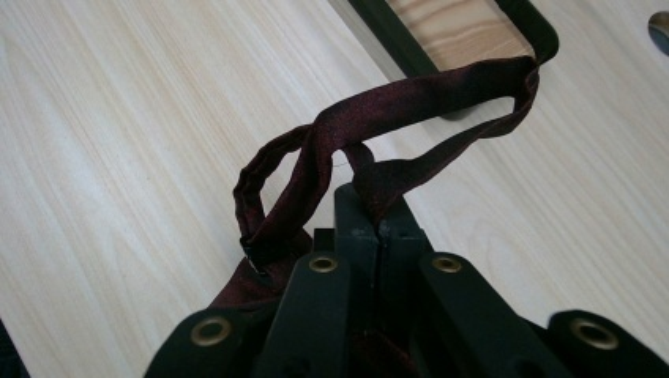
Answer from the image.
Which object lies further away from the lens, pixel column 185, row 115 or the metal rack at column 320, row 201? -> I don't see a metal rack.
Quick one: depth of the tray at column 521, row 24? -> The depth at the tray at column 521, row 24 is 261 millimeters.
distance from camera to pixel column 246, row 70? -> Pixel column 246, row 70 appears at a camera distance of 232 millimeters.
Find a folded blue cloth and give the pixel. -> I don't see any folded blue cloth in this image.
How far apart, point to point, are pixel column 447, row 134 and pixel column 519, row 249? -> Pixel column 447, row 134 and pixel column 519, row 249 sit about 92 millimeters from each other.
